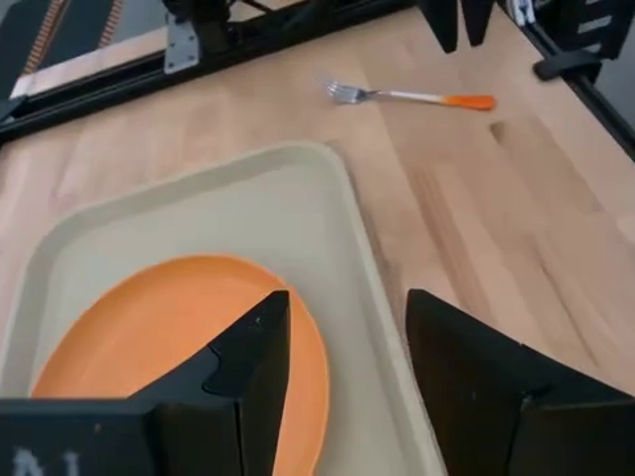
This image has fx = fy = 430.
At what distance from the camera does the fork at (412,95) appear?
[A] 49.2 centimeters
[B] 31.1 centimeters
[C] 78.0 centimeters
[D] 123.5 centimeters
[A]
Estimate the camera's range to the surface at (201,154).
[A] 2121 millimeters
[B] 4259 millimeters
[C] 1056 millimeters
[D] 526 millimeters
[D]
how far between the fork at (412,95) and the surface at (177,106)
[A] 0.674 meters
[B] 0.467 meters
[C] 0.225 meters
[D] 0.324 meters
[D]
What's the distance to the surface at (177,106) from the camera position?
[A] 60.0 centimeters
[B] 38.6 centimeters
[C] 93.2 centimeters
[A]
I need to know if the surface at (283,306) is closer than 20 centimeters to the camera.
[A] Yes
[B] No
[A]
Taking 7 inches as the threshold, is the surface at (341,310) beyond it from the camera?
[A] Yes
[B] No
[A]
